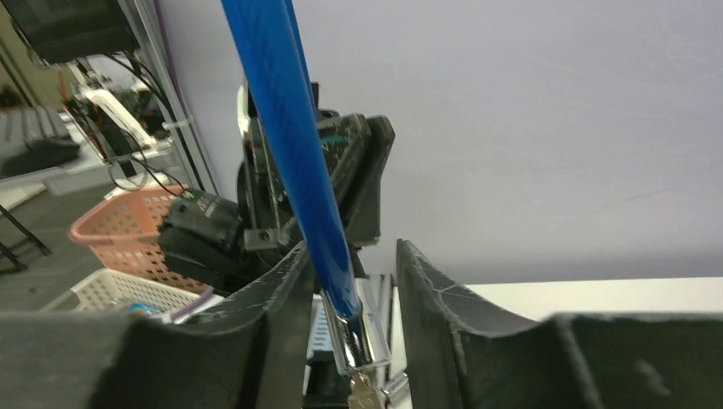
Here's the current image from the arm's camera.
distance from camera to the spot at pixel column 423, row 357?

8 cm.

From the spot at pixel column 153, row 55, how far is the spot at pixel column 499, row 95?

50 cm.

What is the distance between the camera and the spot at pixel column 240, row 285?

31 cm.

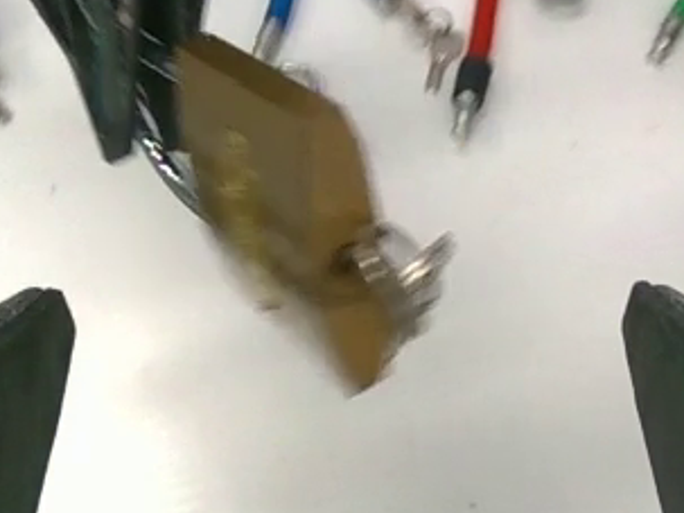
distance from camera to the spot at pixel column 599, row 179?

47 cm.

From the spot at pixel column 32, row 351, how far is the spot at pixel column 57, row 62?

37 cm.

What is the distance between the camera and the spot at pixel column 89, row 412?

40 cm.

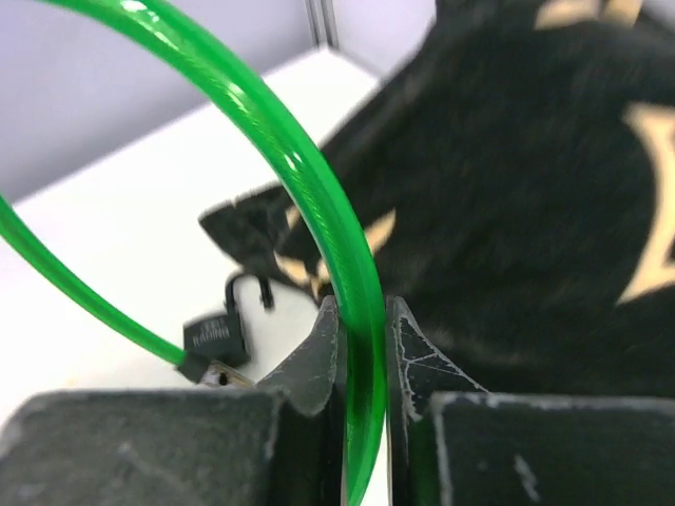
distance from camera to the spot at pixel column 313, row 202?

10 cm.

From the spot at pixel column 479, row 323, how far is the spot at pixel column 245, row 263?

28 cm.

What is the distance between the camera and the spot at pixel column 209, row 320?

42 cm.

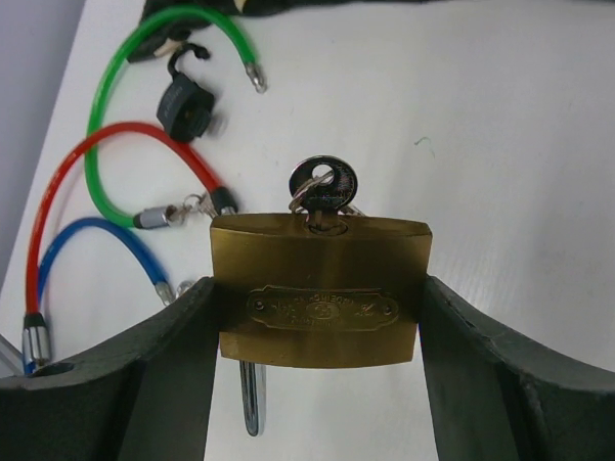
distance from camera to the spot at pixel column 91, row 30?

63 cm.

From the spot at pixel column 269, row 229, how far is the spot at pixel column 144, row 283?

35 cm.

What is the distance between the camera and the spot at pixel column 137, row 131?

48 cm.

